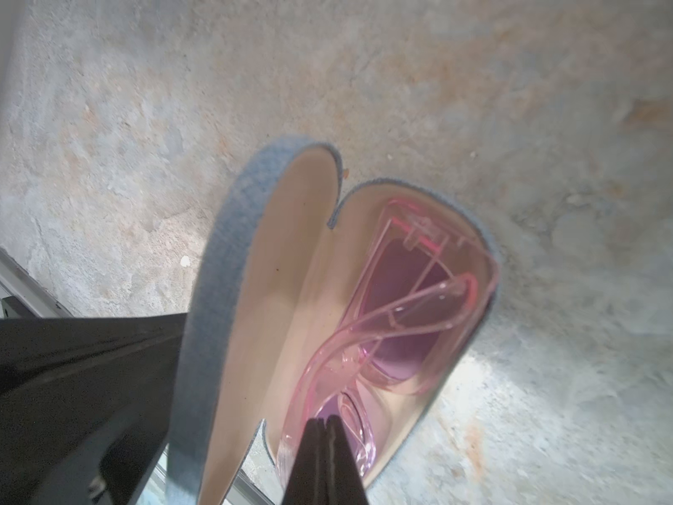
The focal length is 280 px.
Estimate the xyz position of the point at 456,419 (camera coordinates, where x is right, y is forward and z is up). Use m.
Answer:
(0.053, 0.126, -0.069)

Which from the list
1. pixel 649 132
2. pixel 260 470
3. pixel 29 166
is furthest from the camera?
pixel 29 166

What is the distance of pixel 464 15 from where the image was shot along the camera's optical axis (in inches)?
3.79

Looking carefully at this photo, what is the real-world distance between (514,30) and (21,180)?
1.310 ft

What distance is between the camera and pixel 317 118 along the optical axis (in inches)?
4.93

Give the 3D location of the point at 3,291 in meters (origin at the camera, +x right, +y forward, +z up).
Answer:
(-0.401, 0.320, -0.044)

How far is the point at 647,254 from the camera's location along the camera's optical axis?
8.9cm

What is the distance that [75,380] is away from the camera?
76 millimetres

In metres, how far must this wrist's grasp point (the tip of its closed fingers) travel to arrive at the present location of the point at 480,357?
0.07

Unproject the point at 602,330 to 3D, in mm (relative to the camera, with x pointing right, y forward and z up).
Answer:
(88, 98, -24)

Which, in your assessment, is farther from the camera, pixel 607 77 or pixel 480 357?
pixel 480 357

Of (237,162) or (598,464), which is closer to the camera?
(598,464)

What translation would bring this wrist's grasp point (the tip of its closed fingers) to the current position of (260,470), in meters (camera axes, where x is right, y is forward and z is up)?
(-0.051, 0.102, -0.092)

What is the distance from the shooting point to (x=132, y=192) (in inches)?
7.66

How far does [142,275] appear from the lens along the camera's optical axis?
21.0 centimetres

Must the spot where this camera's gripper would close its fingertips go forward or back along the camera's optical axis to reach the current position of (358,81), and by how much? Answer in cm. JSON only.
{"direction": "forward", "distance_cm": 2.1}

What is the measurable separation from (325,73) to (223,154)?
2.69 inches

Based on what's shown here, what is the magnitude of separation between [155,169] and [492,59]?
187 millimetres

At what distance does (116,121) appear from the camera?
0.19 meters

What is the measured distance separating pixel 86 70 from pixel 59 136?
2.63 inches

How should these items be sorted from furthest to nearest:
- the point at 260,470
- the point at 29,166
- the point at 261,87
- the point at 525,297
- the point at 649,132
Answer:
the point at 29,166
the point at 260,470
the point at 261,87
the point at 525,297
the point at 649,132

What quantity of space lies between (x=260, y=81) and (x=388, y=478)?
0.649ft

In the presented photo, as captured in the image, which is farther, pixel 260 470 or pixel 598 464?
pixel 260 470

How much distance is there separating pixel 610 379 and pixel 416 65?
4.79 inches

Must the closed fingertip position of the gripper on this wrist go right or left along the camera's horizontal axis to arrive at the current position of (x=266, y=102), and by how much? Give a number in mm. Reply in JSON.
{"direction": "left", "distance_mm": 30}

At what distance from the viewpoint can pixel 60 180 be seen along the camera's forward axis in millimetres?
233

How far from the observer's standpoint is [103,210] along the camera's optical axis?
0.21m
